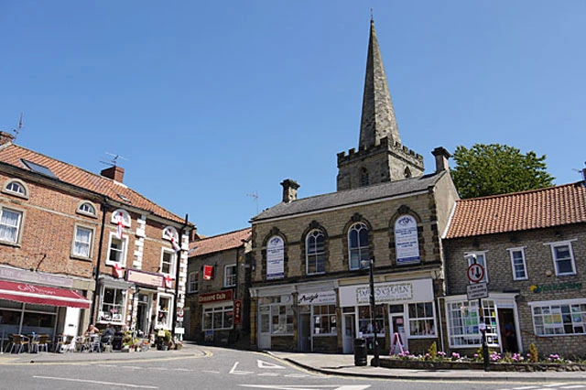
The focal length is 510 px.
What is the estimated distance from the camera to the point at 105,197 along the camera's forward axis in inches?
973

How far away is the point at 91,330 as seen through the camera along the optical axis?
2170 cm

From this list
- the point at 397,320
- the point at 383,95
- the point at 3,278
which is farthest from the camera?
the point at 383,95

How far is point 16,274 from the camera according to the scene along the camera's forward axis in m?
20.3

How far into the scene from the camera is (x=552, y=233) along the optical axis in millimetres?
22984

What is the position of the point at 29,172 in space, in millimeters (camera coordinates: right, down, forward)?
(-11212, -955, 21609)

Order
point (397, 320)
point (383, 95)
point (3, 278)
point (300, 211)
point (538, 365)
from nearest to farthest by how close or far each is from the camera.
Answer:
point (538, 365), point (3, 278), point (397, 320), point (300, 211), point (383, 95)

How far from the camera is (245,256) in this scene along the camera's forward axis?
33375mm

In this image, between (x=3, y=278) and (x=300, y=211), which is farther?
(x=300, y=211)

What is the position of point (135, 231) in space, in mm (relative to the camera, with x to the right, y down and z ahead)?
(-8104, 1856, 26031)

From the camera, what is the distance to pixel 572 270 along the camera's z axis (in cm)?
2222

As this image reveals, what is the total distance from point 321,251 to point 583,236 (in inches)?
501

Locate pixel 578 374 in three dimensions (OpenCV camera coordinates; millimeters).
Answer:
(7853, 4954, 13969)

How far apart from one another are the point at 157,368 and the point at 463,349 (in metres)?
13.9

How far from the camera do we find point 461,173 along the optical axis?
38688 millimetres

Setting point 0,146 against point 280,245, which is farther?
point 280,245

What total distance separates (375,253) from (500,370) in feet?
37.2

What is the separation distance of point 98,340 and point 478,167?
28.7 m

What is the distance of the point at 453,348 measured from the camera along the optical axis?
76.0 feet

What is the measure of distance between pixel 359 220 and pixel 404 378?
1348cm

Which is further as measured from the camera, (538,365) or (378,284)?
(378,284)

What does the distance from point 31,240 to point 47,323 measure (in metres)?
3.72

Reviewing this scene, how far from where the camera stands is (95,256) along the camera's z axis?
23.8 metres
